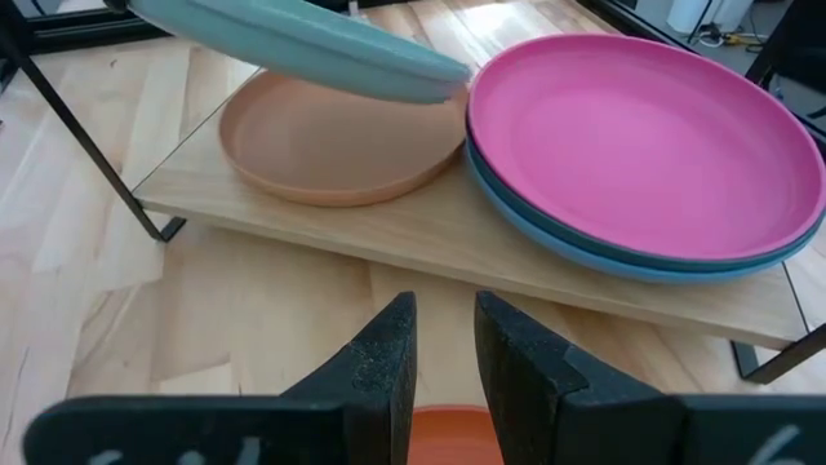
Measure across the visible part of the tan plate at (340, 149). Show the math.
Actual size ≈ 16.8 cm
Opposite edges: (220, 131), (452, 154)
Size in the image = sqrt((452 - 220)^2 + (154 - 131)^2) = 233 px
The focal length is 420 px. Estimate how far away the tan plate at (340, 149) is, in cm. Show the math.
Depth = focal length * actual size / size in the image = 420 * 16.8 / 233 = 30.3 cm
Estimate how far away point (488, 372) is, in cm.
9.4
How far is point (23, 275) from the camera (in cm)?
29.7
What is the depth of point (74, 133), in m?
0.242
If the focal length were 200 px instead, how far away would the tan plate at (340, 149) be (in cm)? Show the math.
Depth = focal length * actual size / size in the image = 200 * 16.8 / 233 = 14.4 cm
